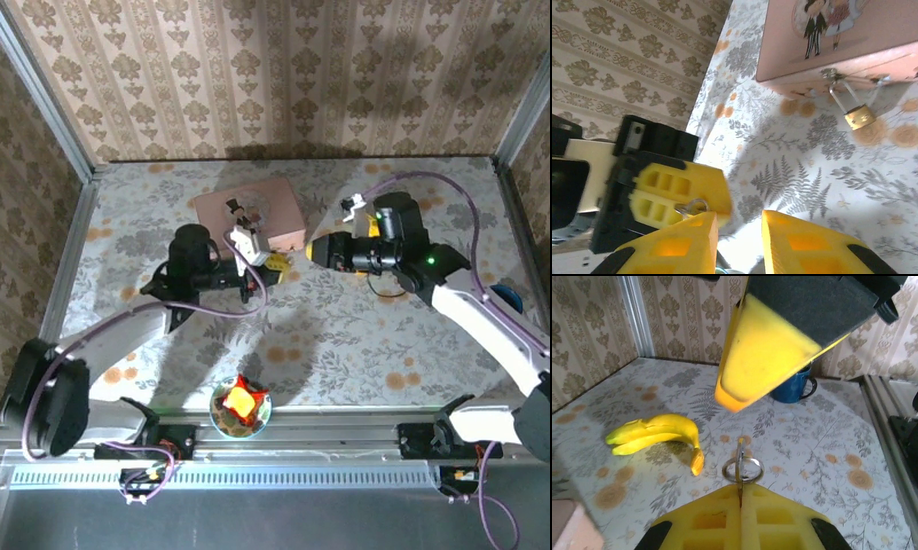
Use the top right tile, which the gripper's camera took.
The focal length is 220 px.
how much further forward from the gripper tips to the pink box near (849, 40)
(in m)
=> 0.206 m
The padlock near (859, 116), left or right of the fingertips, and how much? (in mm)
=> right 160 mm
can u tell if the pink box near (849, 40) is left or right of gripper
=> right
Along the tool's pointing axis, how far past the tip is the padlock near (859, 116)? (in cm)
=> 20.3 cm
